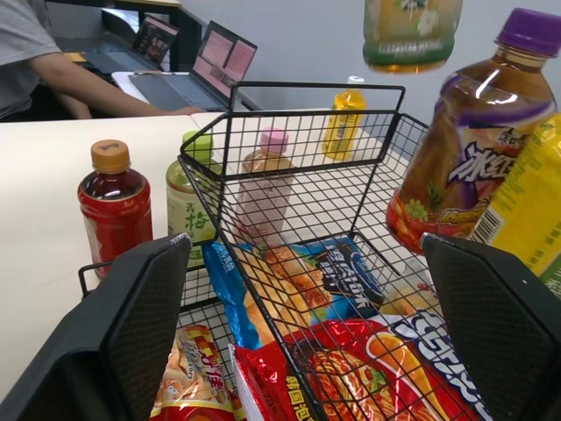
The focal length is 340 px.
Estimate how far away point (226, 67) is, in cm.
113.5
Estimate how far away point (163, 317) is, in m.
0.08
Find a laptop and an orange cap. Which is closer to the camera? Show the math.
Laptop: pixel (224, 56), depth ≈ 114.7 cm
Orange cap: pixel (110, 153), depth ≈ 27.6 cm
Comparison: 27.6 < 114.7
Answer: orange cap
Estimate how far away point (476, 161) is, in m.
0.19
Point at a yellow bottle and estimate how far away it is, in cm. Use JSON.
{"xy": [337, 145], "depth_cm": 66.4}
